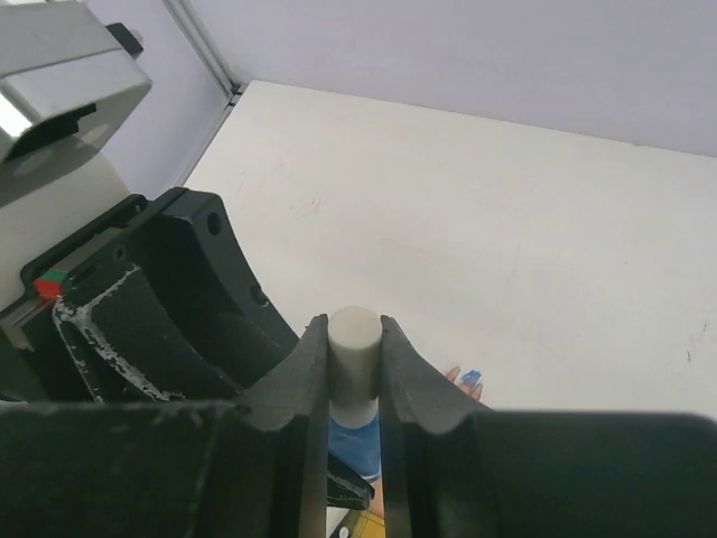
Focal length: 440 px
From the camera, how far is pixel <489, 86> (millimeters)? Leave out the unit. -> 639
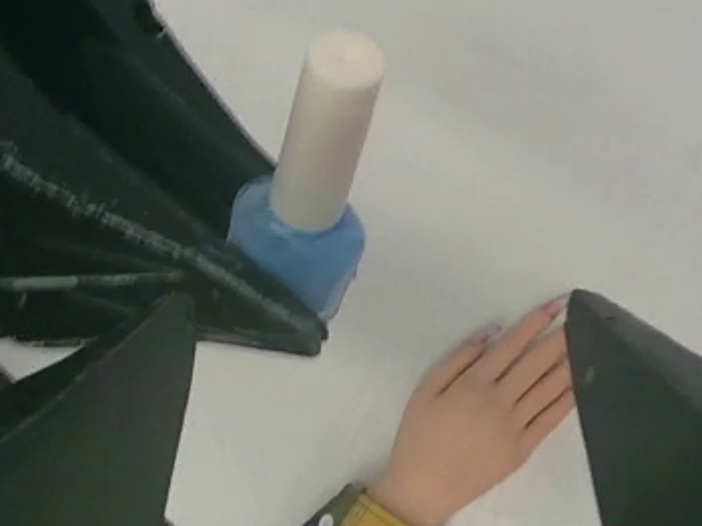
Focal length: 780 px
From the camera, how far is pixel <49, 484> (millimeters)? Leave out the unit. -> 93
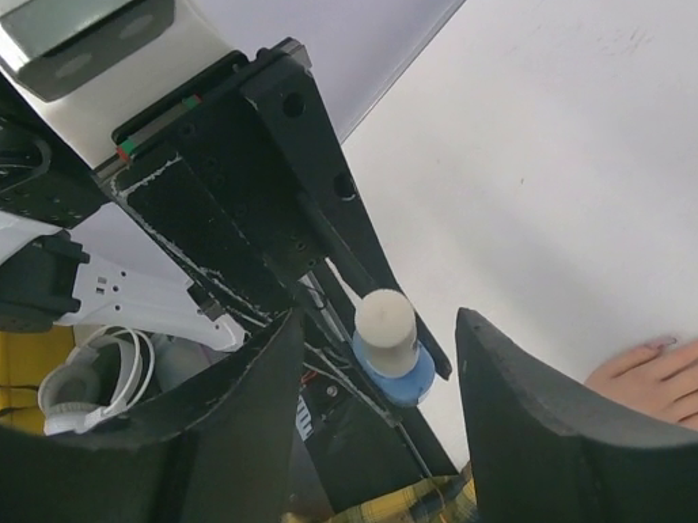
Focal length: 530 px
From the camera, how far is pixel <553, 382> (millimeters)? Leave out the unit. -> 90
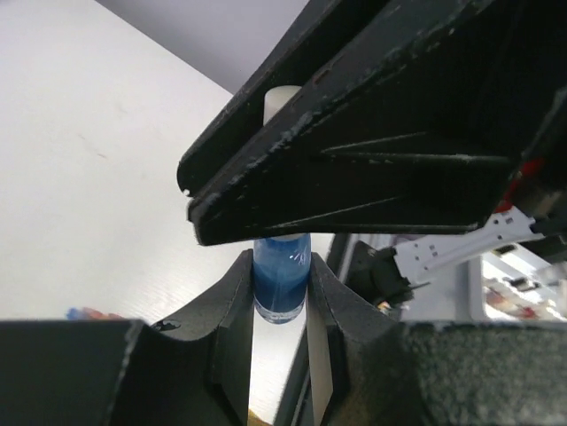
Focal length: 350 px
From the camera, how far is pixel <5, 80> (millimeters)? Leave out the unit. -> 506
